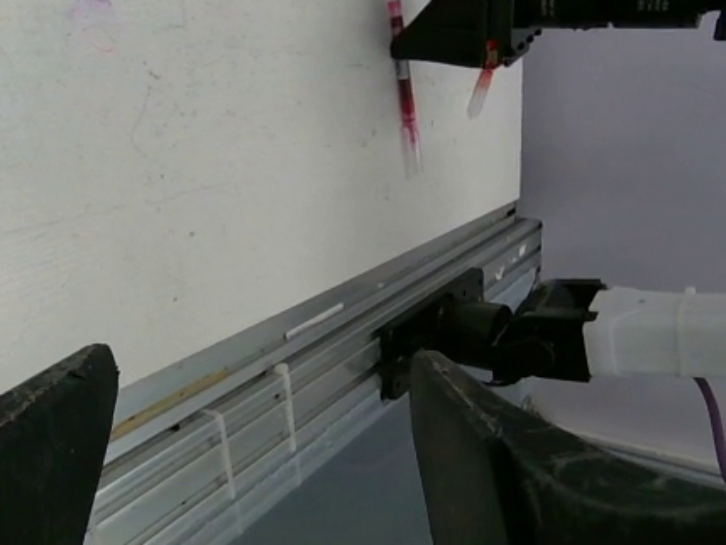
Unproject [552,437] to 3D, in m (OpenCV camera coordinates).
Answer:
(0.026, 0.023, 0.096)

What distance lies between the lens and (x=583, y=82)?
2.612 ft

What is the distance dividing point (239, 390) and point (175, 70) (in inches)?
7.94

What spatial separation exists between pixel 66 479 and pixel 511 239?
2.427 feet

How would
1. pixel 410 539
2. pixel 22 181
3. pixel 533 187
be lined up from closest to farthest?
pixel 22 181
pixel 410 539
pixel 533 187

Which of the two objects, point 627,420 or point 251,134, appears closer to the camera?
point 251,134

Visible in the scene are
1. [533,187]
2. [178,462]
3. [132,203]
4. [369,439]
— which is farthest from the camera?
[533,187]

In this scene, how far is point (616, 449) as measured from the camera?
884 millimetres

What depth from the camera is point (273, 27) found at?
40.5cm

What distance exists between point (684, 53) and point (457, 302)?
14.66 inches

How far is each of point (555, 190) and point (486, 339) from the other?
1.079 feet

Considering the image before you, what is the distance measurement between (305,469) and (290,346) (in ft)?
0.321

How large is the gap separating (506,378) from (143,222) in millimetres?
360

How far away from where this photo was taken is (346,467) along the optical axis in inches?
21.41

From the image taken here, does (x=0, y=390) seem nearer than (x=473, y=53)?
Yes

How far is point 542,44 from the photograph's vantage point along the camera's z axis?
2.626 ft

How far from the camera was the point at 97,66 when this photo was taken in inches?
11.84

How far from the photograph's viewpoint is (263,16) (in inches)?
15.59

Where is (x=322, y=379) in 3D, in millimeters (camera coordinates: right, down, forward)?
(-31, 81, 501)

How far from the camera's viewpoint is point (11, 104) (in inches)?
10.45

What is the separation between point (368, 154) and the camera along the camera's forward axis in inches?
20.32

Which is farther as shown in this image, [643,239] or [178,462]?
[643,239]

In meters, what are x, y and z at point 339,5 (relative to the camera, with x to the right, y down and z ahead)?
(-0.017, -0.183, 0.461)
